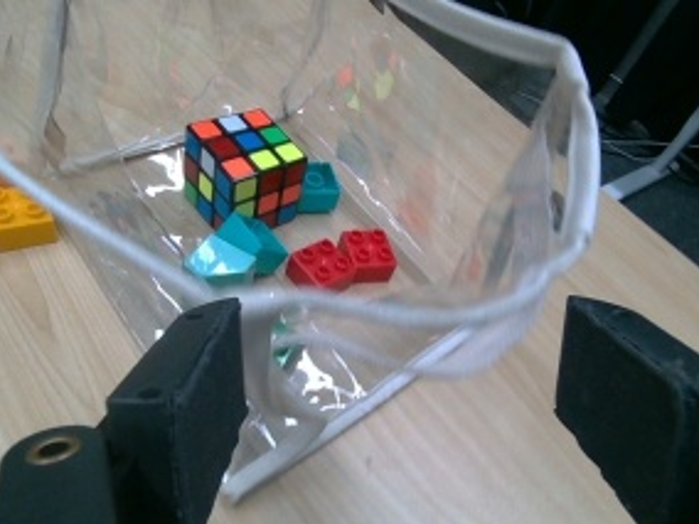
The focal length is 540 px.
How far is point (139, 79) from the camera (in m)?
0.430
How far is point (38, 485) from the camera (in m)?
0.057
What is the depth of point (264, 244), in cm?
32.5
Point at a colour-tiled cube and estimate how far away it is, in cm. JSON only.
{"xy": [247, 161], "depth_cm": 32.0}
